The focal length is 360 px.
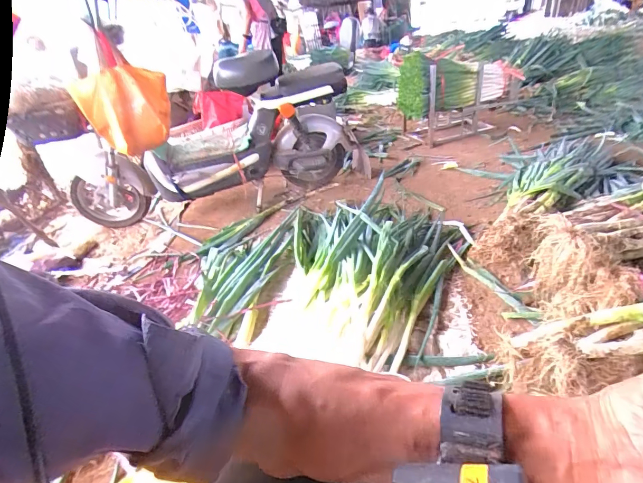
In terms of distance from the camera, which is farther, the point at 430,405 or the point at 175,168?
the point at 175,168

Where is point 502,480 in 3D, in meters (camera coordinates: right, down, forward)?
(0.093, 0.122, 0.186)

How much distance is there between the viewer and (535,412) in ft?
0.716

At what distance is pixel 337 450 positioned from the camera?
251 millimetres

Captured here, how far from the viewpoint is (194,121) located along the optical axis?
2.590 metres

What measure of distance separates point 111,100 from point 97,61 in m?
0.141

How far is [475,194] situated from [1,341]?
1.713m

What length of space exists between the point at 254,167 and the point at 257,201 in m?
0.174

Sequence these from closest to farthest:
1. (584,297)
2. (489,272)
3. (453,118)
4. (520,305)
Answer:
(584,297) < (520,305) < (489,272) < (453,118)

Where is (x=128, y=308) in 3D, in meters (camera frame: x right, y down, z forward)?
(-0.146, 0.050, 0.272)

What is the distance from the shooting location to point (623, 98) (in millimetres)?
2184

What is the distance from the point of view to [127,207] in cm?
186.8

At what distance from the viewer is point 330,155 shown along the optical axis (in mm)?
2073

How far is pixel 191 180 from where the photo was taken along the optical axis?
5.878ft

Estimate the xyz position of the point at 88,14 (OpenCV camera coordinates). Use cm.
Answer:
(-86.6, -84.2, 134.2)

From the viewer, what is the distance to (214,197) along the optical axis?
2.003 metres

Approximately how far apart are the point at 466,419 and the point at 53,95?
1762 mm

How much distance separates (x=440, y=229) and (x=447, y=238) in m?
0.093

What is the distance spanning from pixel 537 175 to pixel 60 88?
1.890m

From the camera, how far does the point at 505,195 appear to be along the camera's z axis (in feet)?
5.084

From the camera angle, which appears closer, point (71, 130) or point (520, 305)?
point (520, 305)

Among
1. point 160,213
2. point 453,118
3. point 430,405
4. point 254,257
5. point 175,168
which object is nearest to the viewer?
point 430,405

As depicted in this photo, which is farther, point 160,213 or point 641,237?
point 160,213
